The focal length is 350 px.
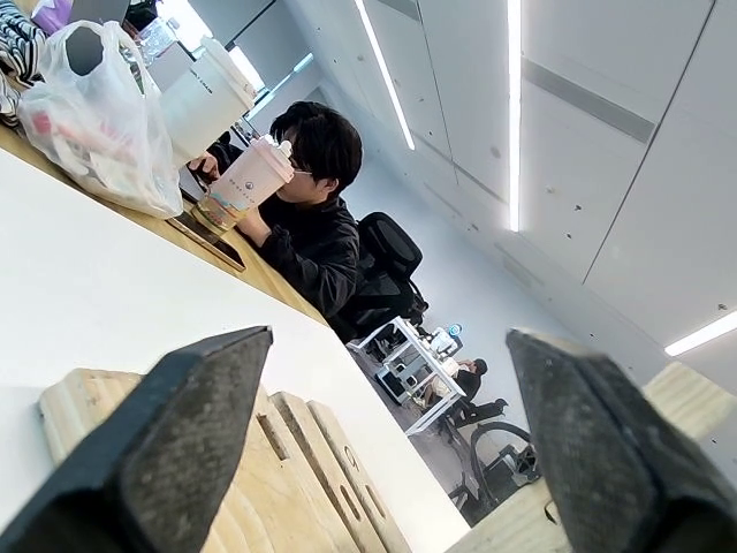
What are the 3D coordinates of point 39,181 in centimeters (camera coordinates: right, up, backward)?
(-27.3, 9.8, -27.7)

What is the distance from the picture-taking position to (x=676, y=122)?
1770 millimetres

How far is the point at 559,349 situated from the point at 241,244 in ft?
2.440

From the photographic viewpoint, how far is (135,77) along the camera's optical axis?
408 mm

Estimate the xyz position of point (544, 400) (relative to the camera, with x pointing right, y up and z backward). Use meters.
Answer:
(0.035, -0.021, -0.075)

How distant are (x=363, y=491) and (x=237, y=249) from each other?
20.81 inches

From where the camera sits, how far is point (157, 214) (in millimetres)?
451

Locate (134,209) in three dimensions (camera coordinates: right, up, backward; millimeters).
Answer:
(-298, 115, -423)

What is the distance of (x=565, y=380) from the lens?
6.7 centimetres

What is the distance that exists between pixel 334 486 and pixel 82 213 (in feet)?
1.016

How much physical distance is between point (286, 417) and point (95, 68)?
1.387ft

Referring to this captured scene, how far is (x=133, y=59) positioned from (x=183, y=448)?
1.707ft

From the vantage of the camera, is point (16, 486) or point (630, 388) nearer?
point (630, 388)

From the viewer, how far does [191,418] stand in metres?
0.061

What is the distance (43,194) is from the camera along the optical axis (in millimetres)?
271

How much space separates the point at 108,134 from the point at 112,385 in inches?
13.42

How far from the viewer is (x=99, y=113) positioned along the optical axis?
1.214ft

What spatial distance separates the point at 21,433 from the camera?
14.7cm

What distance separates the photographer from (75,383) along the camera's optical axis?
164 mm

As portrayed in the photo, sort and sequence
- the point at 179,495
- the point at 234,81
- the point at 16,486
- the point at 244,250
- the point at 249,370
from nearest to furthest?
the point at 179,495
the point at 249,370
the point at 16,486
the point at 234,81
the point at 244,250

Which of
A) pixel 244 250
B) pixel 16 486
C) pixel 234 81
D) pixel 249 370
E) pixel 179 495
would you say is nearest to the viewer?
pixel 179 495

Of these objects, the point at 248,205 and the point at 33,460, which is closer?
the point at 33,460

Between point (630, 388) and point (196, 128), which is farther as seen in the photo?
point (196, 128)
